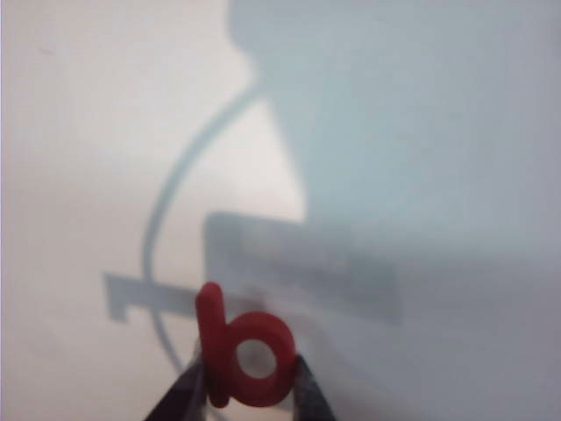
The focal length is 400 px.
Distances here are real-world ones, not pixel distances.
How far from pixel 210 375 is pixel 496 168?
0.267 ft

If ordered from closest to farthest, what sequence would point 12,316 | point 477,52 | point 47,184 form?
point 477,52
point 47,184
point 12,316

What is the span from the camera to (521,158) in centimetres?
8.7

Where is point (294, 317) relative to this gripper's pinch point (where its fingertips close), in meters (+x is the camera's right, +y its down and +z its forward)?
(0.012, -0.006, 0.020)

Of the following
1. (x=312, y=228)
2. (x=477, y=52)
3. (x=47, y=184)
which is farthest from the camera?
(x=47, y=184)

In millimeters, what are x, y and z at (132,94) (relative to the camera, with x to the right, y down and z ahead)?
(-41, -31, 108)

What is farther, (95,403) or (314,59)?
(95,403)

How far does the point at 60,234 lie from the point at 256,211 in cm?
7.0

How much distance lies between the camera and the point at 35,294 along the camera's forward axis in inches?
5.67

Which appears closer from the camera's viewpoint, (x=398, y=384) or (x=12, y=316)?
(x=398, y=384)

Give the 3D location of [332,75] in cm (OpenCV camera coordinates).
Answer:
(1.1, -3.1, 9.2)

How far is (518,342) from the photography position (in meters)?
0.099

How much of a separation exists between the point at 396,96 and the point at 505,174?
0.030 metres

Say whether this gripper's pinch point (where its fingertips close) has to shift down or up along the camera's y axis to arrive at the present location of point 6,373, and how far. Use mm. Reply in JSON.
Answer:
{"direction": "down", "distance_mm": 31}

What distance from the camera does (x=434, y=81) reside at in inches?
3.41

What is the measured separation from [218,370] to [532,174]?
8.4 centimetres

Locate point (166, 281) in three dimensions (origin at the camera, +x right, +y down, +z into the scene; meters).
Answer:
(-0.037, 0.022, 0.125)

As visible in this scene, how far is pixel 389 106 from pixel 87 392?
15.0cm

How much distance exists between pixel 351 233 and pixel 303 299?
25mm

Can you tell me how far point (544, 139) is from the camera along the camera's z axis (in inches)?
3.32

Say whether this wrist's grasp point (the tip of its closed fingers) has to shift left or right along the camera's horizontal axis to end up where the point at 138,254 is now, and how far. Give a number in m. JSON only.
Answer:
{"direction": "left", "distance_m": 0.037}

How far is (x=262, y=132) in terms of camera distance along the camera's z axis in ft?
0.331

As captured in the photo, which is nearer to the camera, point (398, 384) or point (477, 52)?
point (477, 52)

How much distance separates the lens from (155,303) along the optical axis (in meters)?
0.129

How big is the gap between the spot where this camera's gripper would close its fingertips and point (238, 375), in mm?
6

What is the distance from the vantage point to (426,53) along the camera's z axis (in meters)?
0.085

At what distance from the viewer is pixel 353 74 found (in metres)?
0.091
